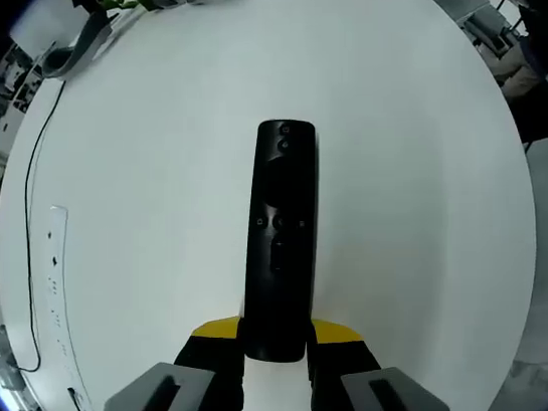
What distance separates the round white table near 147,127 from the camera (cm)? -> 15.3 cm
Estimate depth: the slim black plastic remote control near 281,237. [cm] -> 10.7 cm
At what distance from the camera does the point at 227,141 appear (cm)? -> 14.4 cm
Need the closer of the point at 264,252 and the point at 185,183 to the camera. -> the point at 264,252
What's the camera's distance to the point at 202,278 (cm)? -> 12.7 cm
